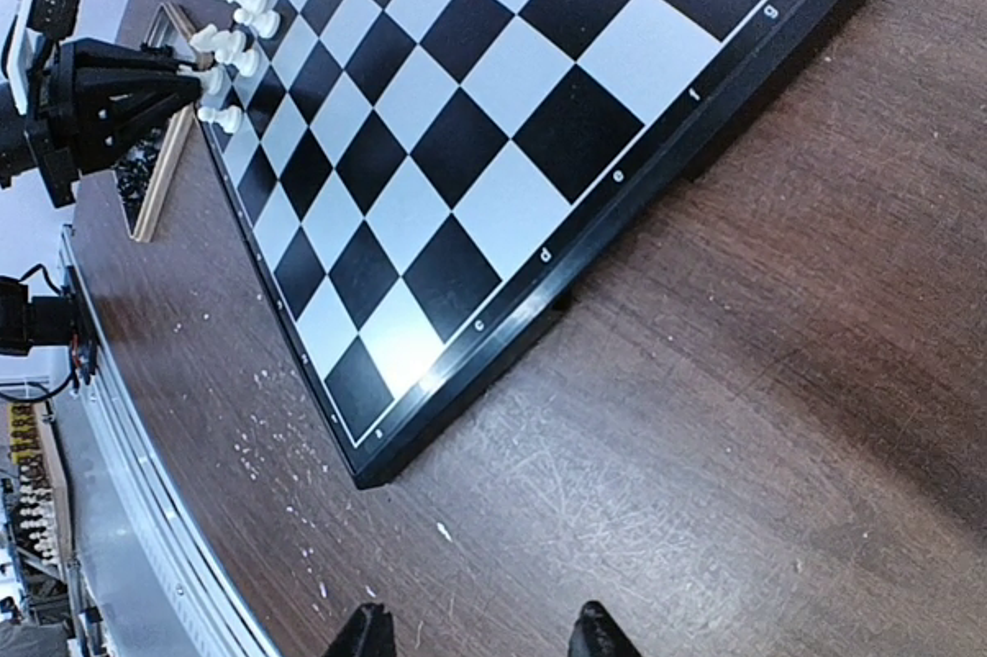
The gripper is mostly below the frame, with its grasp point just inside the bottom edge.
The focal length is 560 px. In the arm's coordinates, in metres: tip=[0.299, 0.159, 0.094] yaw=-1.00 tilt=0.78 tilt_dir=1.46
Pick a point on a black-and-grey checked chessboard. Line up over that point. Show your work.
Black-and-grey checked chessboard: at (459, 104)
Going straight down, the gripper lands at: (648, 516)
Gap right in the image ≈ -0.052 m
Gap up in the image ≈ 0.136 m
Image right, in the arm's axes = (cos(yaw), sin(yaw)) = (cos(-1.00), sin(-1.00)) = (0.540, -0.841)
Image up, in the arm's axes = (-sin(yaw), cos(yaw)) = (0.841, 0.540)
Move = gap right × image right + gap up × image up = -0.052 × (0.540, -0.841) + 0.136 × (0.841, 0.540) = (0.086, 0.117) m
New position = tip + move = (0.299, 0.159) + (0.086, 0.117) = (0.385, 0.276) m
Length of the move = √(0.086² + 0.117²) = 0.145 m
Lined up already (within 0.02 m)? 0.145 ≥ 0.02, so no
